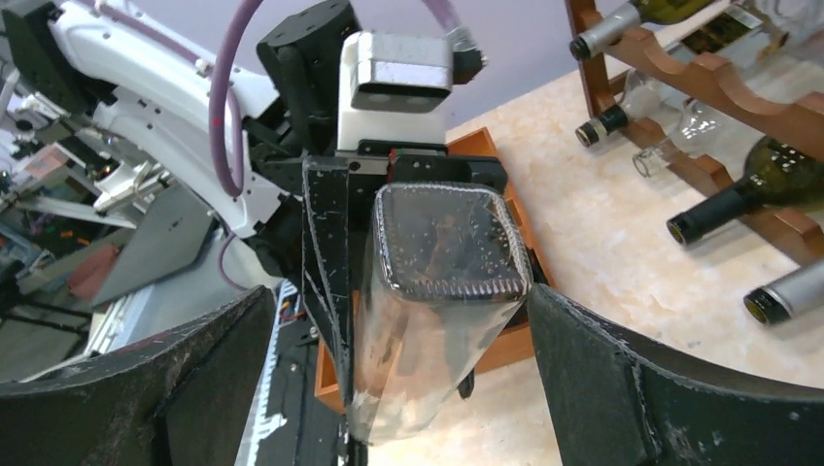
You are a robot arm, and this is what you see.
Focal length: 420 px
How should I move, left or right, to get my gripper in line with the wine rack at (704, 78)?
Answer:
right
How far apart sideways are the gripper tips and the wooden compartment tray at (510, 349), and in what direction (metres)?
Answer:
right by 0.095
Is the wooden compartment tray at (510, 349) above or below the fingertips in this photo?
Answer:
below
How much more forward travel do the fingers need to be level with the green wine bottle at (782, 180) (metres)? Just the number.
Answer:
0.184
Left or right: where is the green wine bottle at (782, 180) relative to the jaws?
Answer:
right
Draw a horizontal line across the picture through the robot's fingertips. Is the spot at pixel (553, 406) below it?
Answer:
yes
